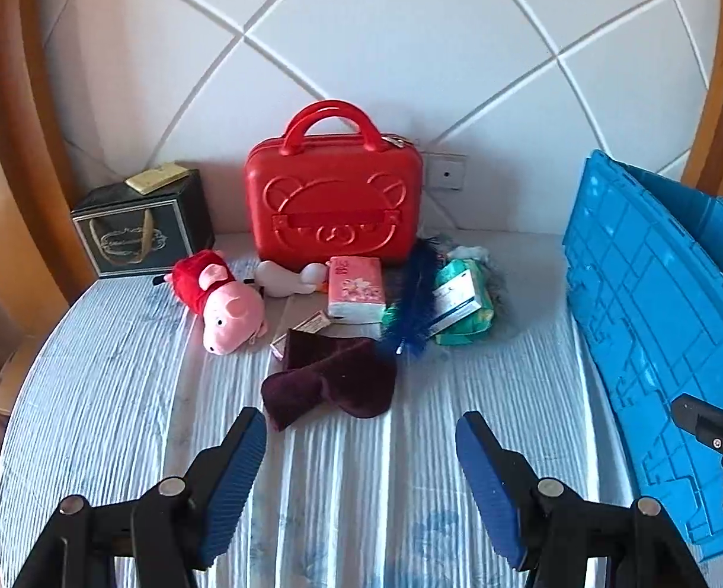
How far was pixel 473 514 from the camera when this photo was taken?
1.209 feet

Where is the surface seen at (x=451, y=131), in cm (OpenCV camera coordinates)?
(18.1, -32.9, 66.8)

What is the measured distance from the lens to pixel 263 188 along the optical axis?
0.548 metres

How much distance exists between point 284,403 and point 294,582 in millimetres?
223

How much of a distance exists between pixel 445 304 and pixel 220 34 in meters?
0.626

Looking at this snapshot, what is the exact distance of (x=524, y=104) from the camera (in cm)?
61.9

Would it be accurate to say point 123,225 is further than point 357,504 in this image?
Yes

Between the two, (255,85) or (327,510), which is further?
(255,85)

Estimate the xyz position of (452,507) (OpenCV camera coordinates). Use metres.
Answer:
(0.112, 0.255, 0.377)

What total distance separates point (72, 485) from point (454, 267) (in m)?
0.699

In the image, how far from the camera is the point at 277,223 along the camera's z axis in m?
0.589

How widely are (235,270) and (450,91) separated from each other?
547 mm

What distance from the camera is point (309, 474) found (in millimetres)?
407

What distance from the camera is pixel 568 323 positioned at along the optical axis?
60.7 centimetres

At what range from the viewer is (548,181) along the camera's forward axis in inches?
28.95

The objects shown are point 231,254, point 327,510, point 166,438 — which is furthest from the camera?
point 231,254

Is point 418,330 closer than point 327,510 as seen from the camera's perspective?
No

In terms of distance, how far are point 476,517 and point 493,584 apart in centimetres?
9.2

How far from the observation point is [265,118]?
24.99 inches

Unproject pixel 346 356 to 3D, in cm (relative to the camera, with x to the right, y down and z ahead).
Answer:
(-2.0, 8.3, 48.0)

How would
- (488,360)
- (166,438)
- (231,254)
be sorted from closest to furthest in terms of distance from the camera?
(166,438)
(488,360)
(231,254)

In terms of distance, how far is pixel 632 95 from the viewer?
0.565m

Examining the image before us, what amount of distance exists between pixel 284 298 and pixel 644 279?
1.842 feet
